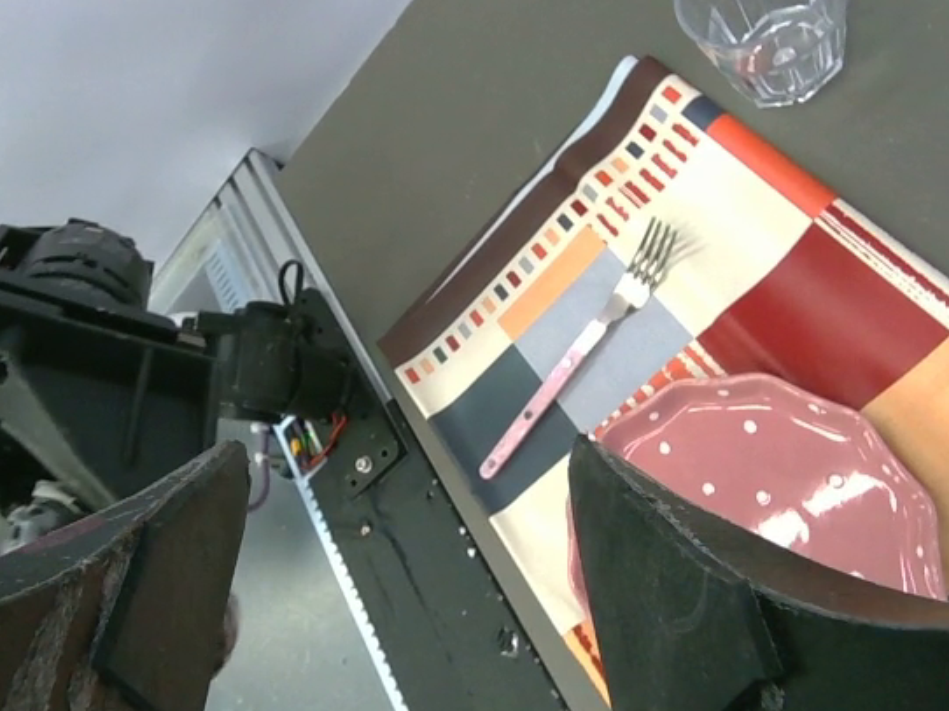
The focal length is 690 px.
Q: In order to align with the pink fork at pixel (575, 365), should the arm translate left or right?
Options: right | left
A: right
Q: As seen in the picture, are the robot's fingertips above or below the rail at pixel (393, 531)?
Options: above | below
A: above
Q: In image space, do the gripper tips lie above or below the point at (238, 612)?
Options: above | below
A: above
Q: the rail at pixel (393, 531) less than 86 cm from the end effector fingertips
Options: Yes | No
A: Yes
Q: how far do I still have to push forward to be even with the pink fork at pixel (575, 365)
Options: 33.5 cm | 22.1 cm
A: 22.1 cm
